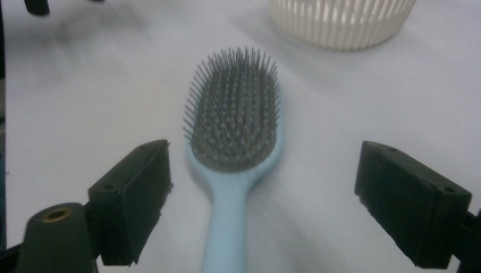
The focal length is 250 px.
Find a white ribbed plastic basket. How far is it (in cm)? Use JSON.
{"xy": [336, 24], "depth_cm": 22.4}
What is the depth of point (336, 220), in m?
0.15
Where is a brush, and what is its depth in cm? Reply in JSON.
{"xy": [233, 127], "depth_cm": 17.4}
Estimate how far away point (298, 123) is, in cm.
20.3
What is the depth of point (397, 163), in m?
0.08
